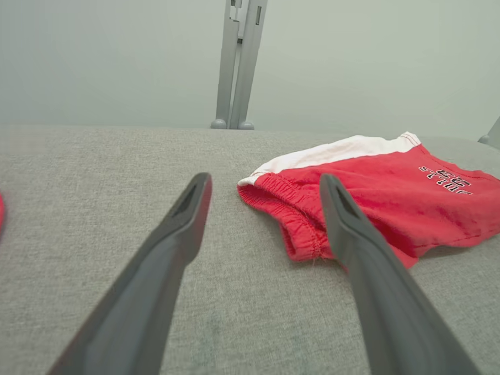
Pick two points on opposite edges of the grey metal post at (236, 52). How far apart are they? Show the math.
Real size ~ 7.9 cm
Endpoints: (221, 51), (257, 55)
Apparent size = sqrt((257 - 221)**2 + (55 - 51)**2) = 36 px
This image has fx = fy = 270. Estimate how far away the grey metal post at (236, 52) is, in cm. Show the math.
Distance = focal length * real size / apparent size = 270 * 7.9 / 36 = 59.2 cm
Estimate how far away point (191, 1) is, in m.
0.52
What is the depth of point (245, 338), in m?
0.15
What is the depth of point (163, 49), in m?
0.56
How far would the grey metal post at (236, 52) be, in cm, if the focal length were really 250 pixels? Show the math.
Distance = focal length * real size / apparent size = 250 * 7.9 / 36 = 54.9 cm
